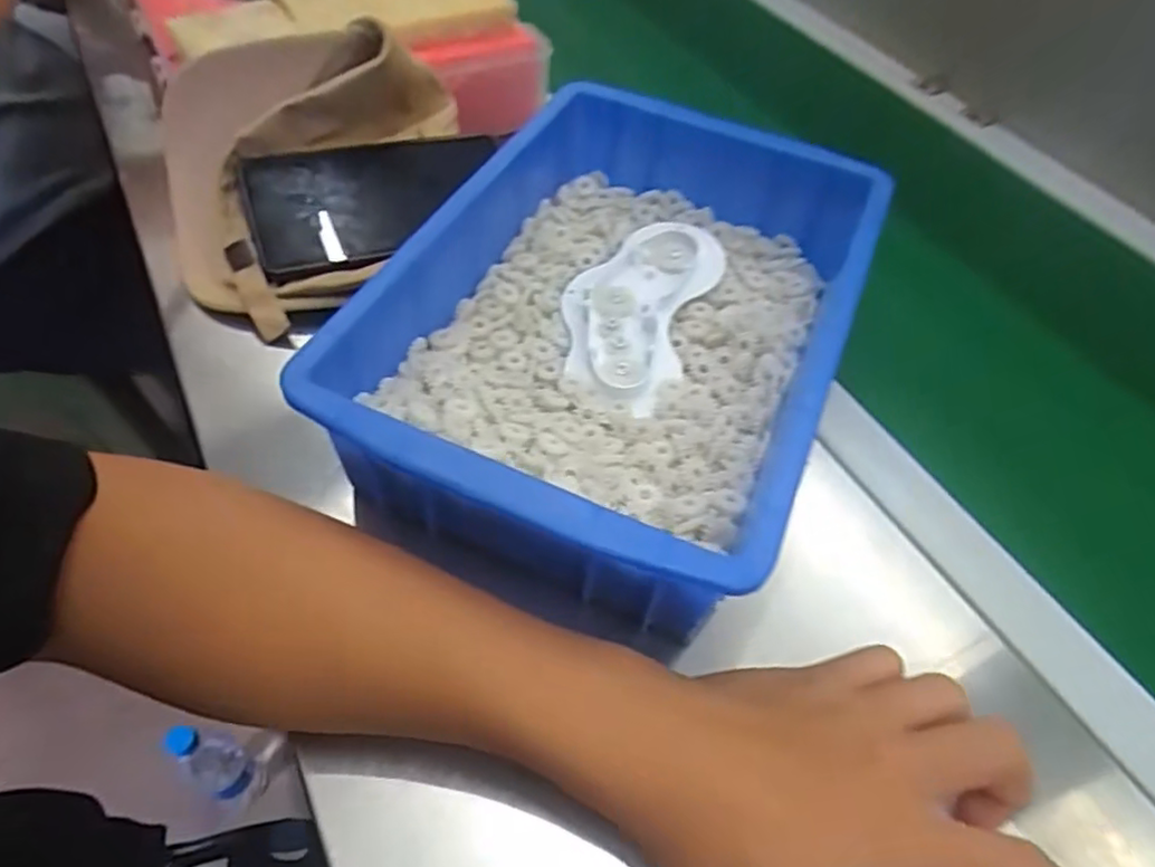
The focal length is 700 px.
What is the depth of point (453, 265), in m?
0.33
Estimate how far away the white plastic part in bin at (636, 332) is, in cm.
38.9
